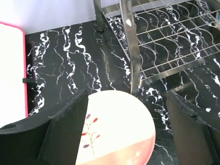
Query: By how much should the gripper move forward to bring its tips level with the pink-and-cream plate at (115, 141)?
A: 1.5 in
B: 0.9 in
C: 2.5 in
D: 0.6 in
Result: C
Query: How far left or right of the fingertips is the pink-and-cream plate at (115, 141)?
A: 1.2 in to the left
B: 1.2 in to the right
Result: A
